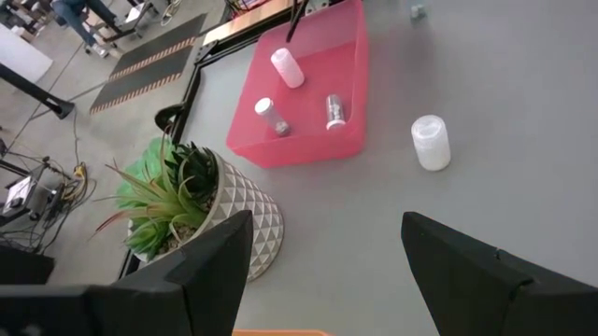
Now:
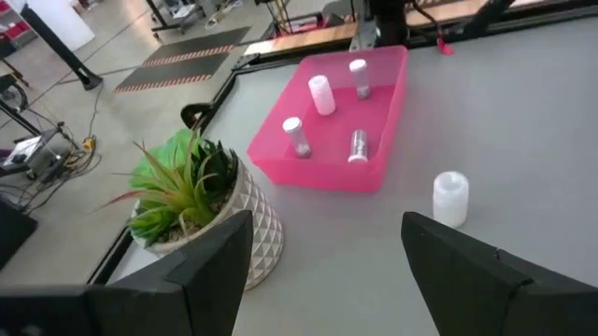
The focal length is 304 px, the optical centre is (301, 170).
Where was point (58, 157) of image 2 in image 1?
[54, 192]
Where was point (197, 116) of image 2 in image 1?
[172, 119]
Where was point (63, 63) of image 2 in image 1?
[28, 97]
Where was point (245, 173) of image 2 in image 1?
[225, 166]
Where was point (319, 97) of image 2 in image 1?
[285, 71]
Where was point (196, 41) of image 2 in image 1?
[156, 41]
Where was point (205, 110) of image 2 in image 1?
[178, 112]
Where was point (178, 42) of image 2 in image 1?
[138, 47]
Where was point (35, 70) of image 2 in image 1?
[4, 112]
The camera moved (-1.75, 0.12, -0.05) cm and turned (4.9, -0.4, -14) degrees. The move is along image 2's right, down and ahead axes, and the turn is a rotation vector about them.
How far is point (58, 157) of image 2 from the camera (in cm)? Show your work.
In image 1: (54, 192)
Lens distortion: small
Without the rotation = (54, 192) rotated by (-4.9, 0.4, 14) degrees = (56, 158)
Parallax in x = 56 − 58 = -2 px, too small to triangulate
Estimated depth ≈ 266.2 cm
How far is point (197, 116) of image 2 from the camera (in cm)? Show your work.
In image 1: (172, 119)
Lens distortion: small
Without the rotation = (172, 119) rotated by (-4.9, 0.4, 14) degrees = (189, 116)
Parallax in x = 189 − 197 = -8 px, too small to triangulate
Estimated depth ≈ 64.3 cm
